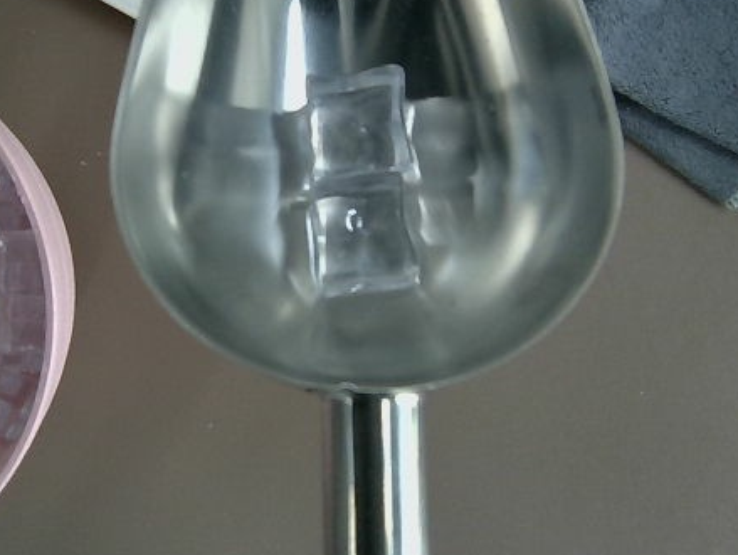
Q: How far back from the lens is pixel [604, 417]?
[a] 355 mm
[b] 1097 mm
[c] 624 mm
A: a
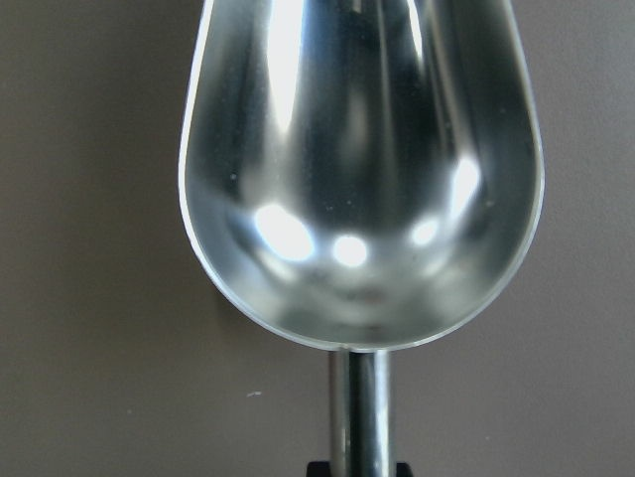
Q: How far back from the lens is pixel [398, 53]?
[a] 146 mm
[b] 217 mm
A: a
